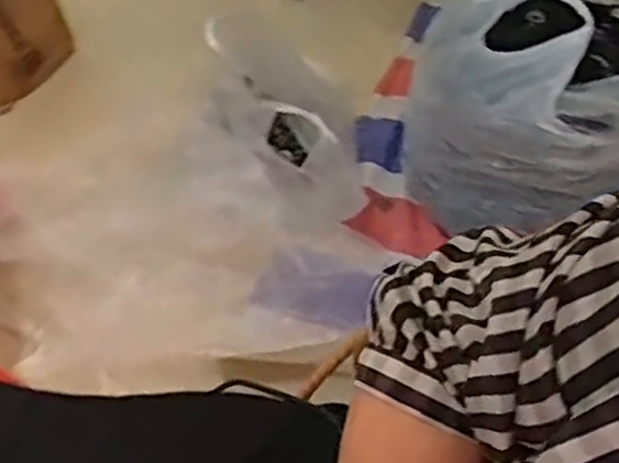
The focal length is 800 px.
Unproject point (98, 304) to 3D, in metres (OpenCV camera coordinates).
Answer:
(-0.267, 0.092, 1.018)

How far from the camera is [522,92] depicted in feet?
2.616

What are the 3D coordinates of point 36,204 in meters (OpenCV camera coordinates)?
(-0.343, -0.035, 1.014)

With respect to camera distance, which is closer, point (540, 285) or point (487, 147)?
point (540, 285)

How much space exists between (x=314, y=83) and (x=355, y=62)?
0.329 meters

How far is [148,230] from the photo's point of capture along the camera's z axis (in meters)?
1.025

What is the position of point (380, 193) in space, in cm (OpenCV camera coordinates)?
(9.6, -5.1, 106.2)

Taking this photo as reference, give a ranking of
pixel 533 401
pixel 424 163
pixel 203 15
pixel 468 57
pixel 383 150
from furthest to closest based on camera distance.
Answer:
pixel 203 15 > pixel 383 150 > pixel 424 163 > pixel 468 57 > pixel 533 401

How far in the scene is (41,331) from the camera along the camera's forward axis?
1.009m

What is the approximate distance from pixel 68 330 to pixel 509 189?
57.0 centimetres

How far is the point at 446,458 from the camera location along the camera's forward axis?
0.381 m

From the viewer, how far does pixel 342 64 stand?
135.9cm

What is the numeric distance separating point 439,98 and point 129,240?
1.427ft

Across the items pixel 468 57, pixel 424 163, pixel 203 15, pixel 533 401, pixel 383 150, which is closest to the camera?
pixel 533 401

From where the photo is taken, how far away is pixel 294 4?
133.0 cm

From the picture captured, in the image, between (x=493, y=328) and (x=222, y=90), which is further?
(x=222, y=90)

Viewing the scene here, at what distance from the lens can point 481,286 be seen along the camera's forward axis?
373mm

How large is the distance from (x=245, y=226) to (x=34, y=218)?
276mm

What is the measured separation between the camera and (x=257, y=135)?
93.9 cm

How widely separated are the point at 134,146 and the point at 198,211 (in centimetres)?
11.3

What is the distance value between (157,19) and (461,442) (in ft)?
3.999

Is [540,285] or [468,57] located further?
[468,57]

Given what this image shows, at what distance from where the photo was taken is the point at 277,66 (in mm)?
982
